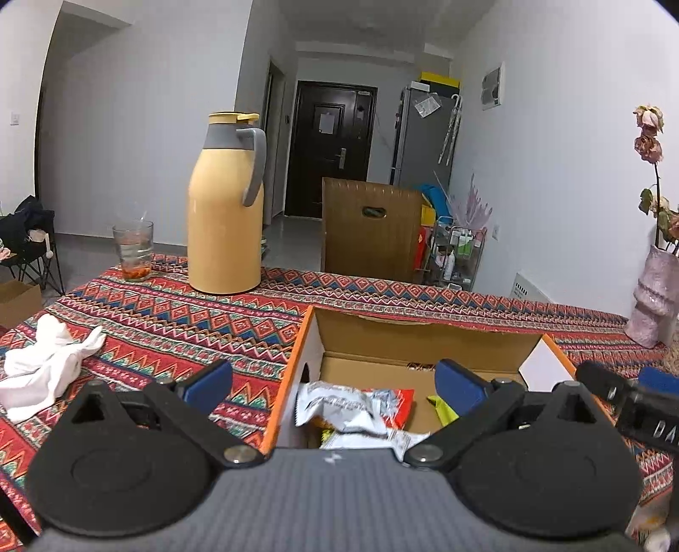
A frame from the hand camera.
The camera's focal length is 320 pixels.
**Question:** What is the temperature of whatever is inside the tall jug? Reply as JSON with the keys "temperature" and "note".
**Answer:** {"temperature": null, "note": "The photo can't show how hot or cold the contents of the jug are."}

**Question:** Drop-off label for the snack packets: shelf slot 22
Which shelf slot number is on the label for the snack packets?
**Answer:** The label says shelf slot 22.

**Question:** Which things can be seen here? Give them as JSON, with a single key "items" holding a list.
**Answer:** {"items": ["black and grey gripper", "open cardboard box", "snack packets", "yellow jug", "glass", "white cloth", "patterned tablecloth", "vase with flowers", "dark door", "fridge", "folding chair"]}

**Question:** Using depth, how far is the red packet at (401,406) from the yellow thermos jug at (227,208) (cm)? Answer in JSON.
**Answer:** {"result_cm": 38.4}

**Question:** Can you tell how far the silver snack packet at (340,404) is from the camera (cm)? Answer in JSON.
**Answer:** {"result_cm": 23.9}

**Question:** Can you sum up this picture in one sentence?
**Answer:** A gripper faces a table with a patterned red cloth, holding an open box of snack packets, a yellow jug, a glass and a vase of flowers, in a white-walled room with a dark door at the back.

